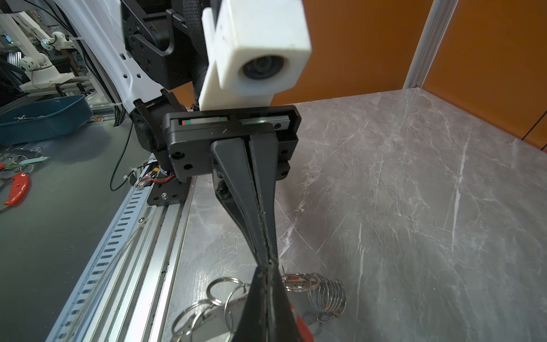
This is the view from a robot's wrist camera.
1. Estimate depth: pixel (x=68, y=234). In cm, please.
It's about 32.6 cm away.
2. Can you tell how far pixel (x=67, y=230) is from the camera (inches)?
Looks like 13.0 in.
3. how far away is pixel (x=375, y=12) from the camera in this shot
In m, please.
About 0.562 m.
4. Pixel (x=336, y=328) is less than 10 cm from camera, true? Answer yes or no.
No
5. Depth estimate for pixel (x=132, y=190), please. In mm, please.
About 393 mm from the camera.
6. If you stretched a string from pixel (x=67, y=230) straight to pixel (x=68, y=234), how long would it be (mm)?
11 mm or so.
